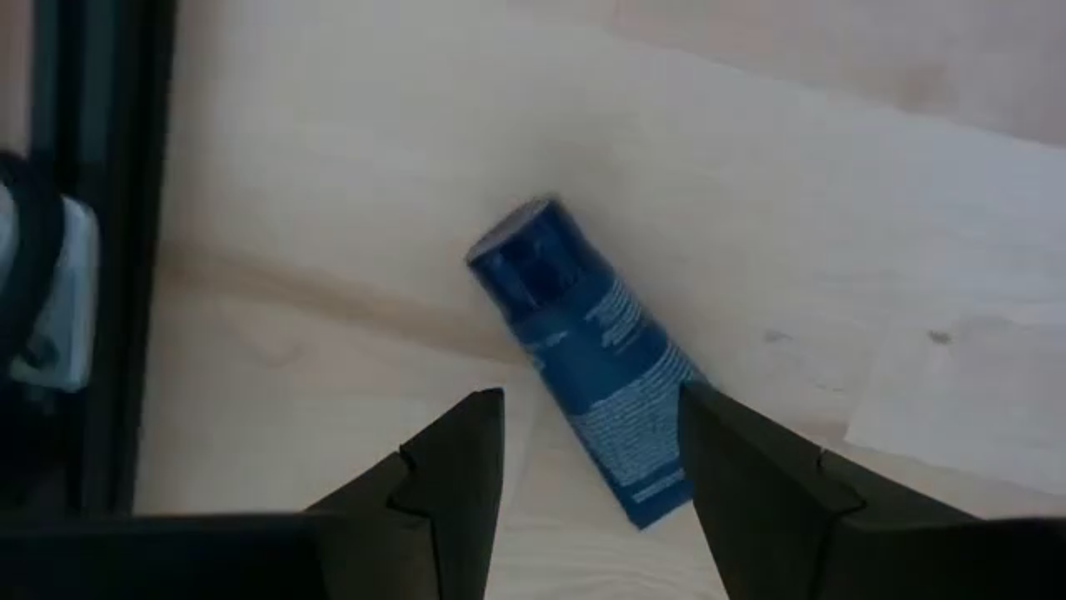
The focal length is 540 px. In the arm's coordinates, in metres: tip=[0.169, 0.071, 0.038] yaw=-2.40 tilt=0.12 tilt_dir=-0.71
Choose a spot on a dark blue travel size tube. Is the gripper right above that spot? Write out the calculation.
Dark blue travel size tube: at (582, 360)
Where the gripper would land: (579, 358)
Gap right in the image ≈ 0.001 m
Gap up in the image ≈ -0.001 m
Image right, in the arm's axes = (cos(yaw), sin(yaw)) = (cos(-2.40), sin(-2.40)) = (-0.737, -0.675)
Image up, in the arm's axes = (-sin(yaw), cos(yaw)) = (0.675, -0.737)
Move = gap right × image right + gap up × image up = 0.001 × (-0.737, -0.675) + (-0.001) × (0.675, -0.737) = (-0.001, 0.000) m
New position = tip + move = (0.169, 0.071) + (-0.001, 0.000) = (0.168, 0.071) m
Distance to move = √((-0.001)² + 0.000²) = 0.001 m
Lined up (within 0.02 m)? 0.001 < 0.02, so yes
